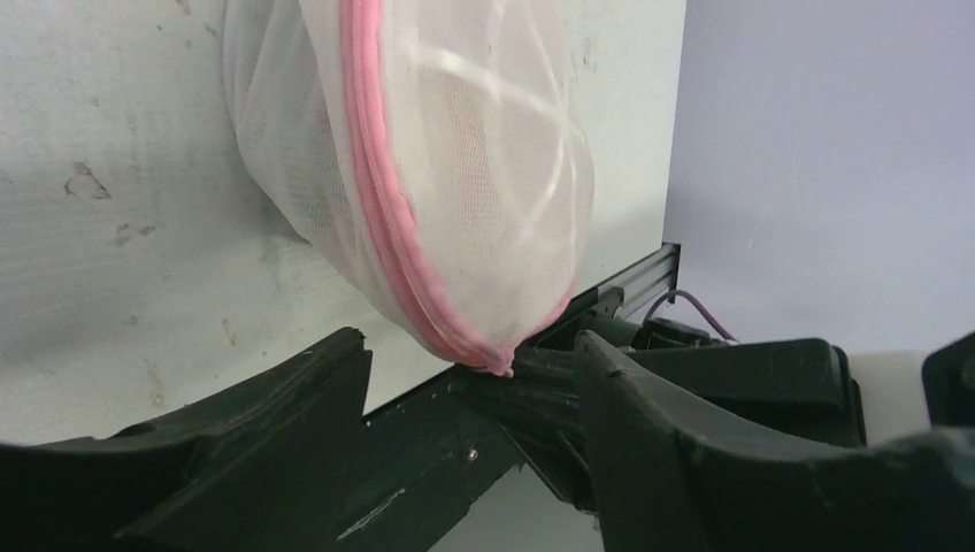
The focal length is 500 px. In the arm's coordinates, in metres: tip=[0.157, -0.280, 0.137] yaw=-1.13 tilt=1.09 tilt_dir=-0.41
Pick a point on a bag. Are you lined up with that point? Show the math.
Bag: pixel (414, 150)
Where the gripper would land, going straight down: (467, 338)
Error right in the image ≈ -0.022 m
Error up in the image ≈ 0.055 m
Image right, in the arm's axes = (cos(yaw), sin(yaw)) = (cos(-1.13), sin(-1.13)) = (0.427, -0.904)
Image up, in the arm's axes = (-sin(yaw), cos(yaw)) = (0.904, 0.427)
Move = error right · image right + error up · image up = -0.022 · (0.427, -0.904) + 0.055 · (0.904, 0.427) = (0.040, 0.043) m
Goal = tip + move = (0.157, -0.280) + (0.040, 0.043) = (0.197, -0.237) m
Distance to move = √(0.040² + 0.043²) = 0.059 m
Lined up (within 0.02 m)? 0.059 ≥ 0.02, so no
